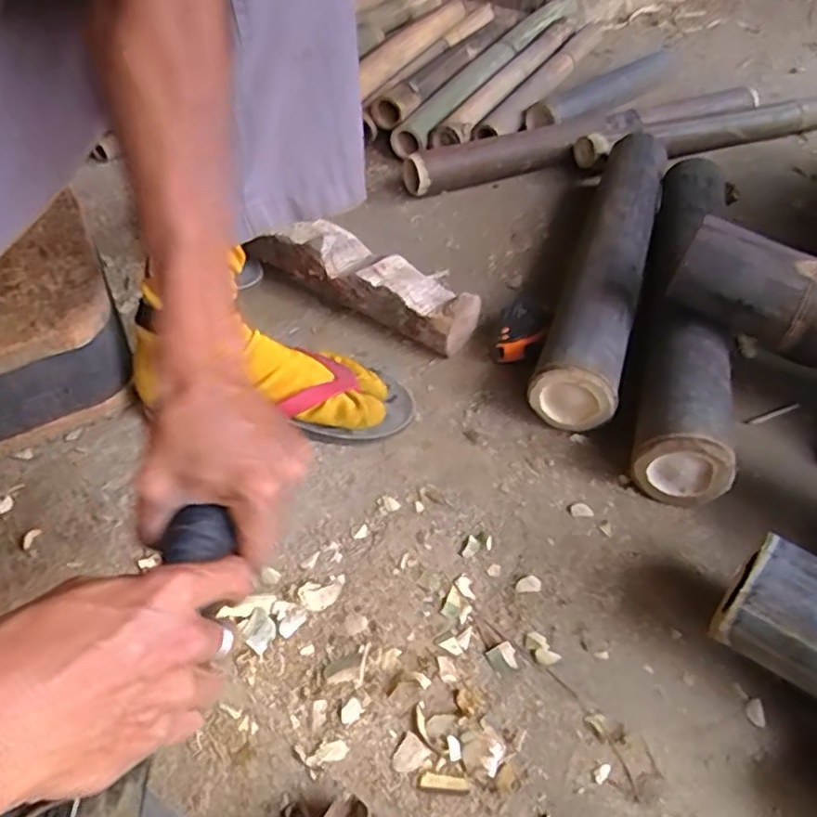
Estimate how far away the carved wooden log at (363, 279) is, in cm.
68.7
